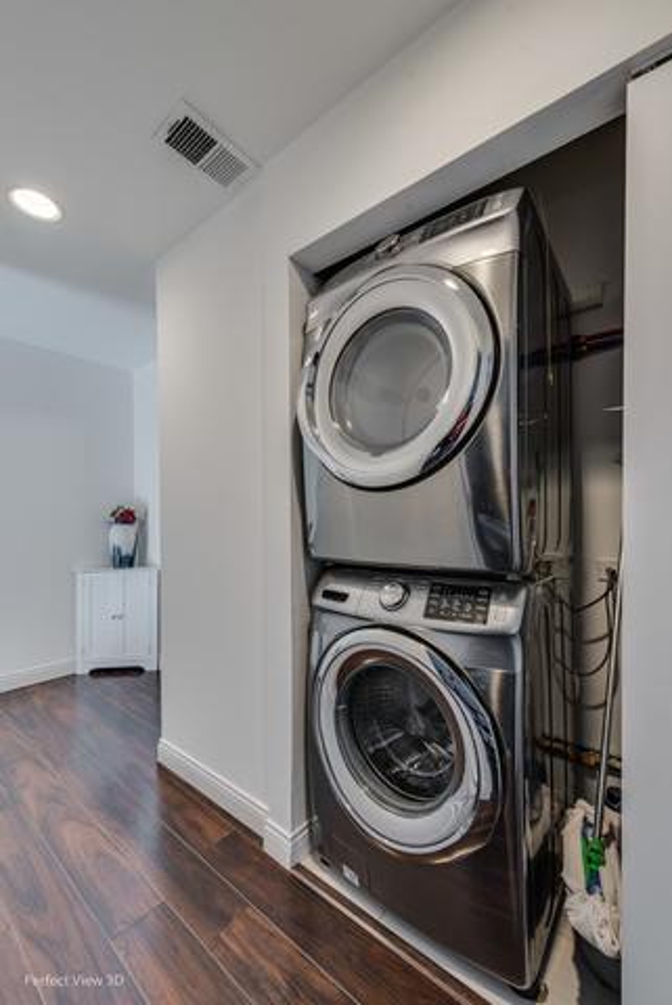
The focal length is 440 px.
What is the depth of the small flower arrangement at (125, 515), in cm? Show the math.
Edges: (108, 515), (138, 515)
Actual size ≈ 22.1 cm
Apparent size = 138 - 108 = 30 px
Distance from the camera = focal length × actual size / apparent size = 440 × 22.1 / 30 = 324.1 cm
